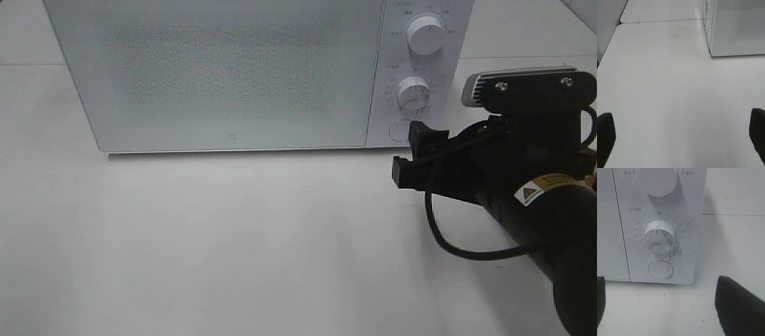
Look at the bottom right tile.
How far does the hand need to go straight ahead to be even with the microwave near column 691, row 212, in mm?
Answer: 110 mm.
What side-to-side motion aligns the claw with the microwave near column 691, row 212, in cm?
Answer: Right 4 cm.
